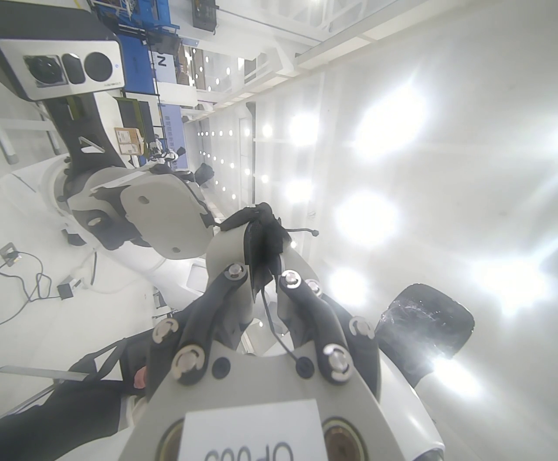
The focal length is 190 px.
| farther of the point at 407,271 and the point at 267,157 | the point at 267,157 |
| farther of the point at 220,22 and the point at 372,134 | the point at 220,22 |
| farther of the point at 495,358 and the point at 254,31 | the point at 254,31 |
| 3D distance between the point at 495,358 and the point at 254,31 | 739 cm |
